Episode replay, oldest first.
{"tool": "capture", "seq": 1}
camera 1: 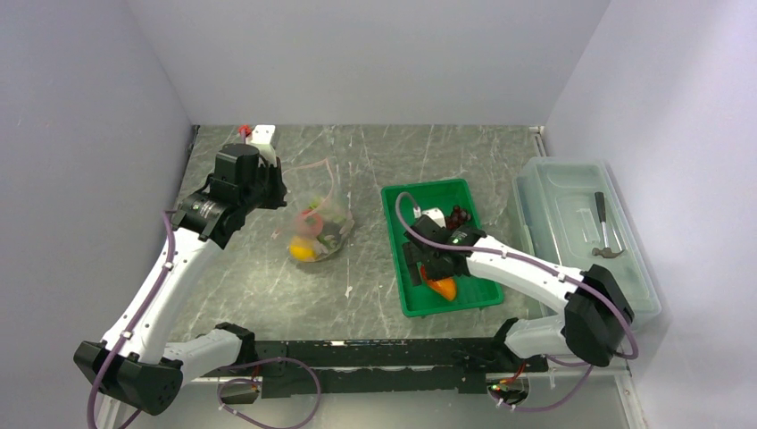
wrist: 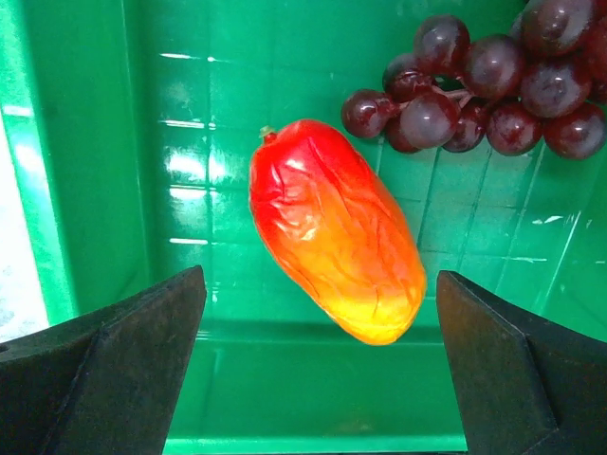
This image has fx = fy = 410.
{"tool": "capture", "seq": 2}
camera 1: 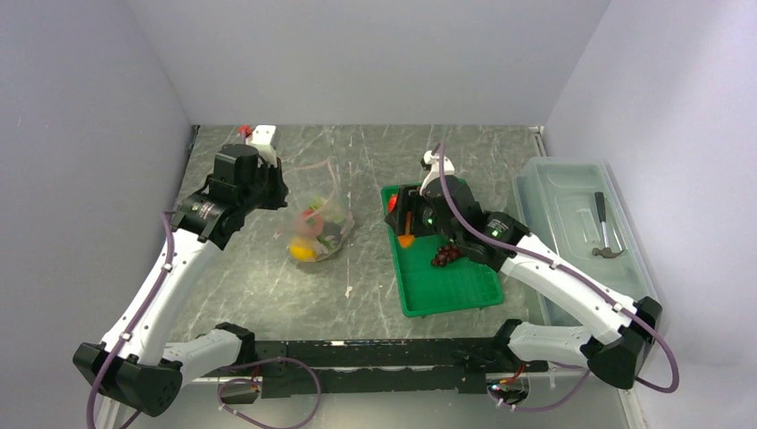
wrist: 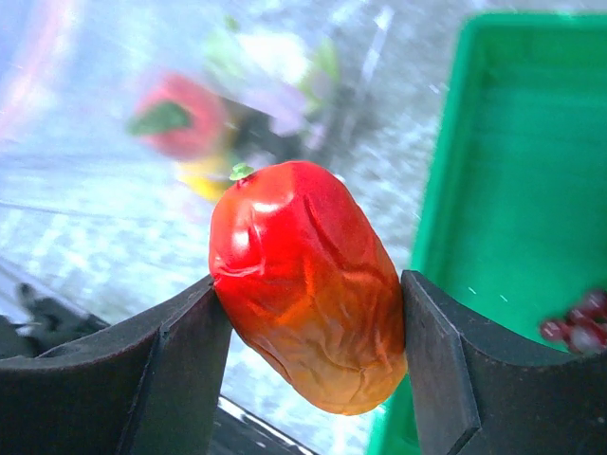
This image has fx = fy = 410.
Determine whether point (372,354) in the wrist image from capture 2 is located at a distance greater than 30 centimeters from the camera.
Nope.

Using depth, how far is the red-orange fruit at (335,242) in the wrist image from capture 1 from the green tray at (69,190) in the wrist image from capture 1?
Roughly 8.9 centimeters.

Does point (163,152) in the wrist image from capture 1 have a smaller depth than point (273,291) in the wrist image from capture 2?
Nope.

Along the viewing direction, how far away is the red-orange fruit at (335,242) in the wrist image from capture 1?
Roughly 15.1 centimeters.

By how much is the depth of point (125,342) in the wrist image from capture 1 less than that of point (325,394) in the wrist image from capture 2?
3.2 centimeters.

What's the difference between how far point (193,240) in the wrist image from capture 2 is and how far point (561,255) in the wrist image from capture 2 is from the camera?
Roughly 16.3 centimeters.

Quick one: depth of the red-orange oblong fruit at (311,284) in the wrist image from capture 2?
Roughly 11.1 centimeters.

